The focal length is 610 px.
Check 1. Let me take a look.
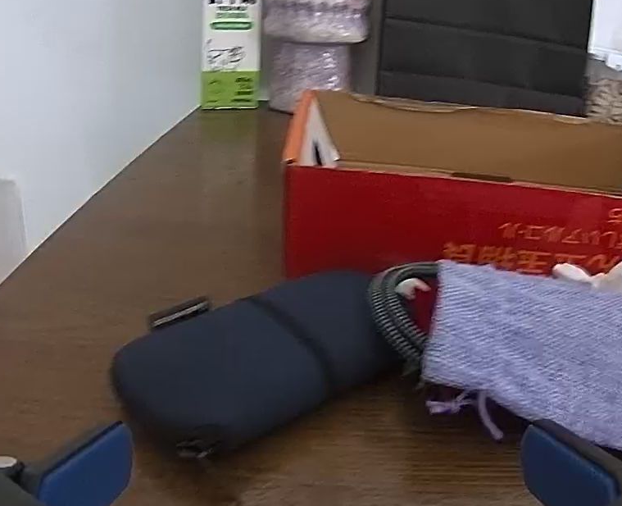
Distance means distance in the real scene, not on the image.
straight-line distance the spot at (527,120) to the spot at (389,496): 403 millimetres
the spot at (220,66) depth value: 735 millimetres
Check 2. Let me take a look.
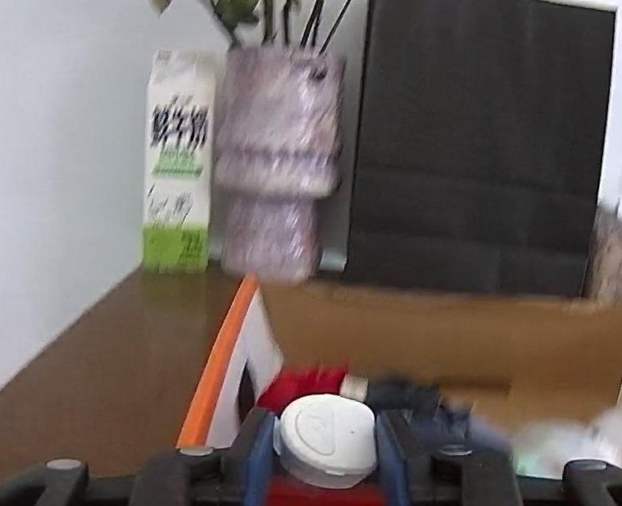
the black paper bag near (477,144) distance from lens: 588 millimetres
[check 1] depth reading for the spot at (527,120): 514 millimetres
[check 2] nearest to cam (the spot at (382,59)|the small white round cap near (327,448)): the small white round cap near (327,448)
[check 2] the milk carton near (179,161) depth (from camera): 628 millimetres
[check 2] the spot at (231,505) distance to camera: 91 millimetres
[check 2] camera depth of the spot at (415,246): 610 millimetres
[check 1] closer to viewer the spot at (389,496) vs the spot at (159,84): the spot at (389,496)
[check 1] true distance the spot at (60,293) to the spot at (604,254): 311 millimetres
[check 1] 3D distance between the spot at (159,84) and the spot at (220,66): 157 millimetres
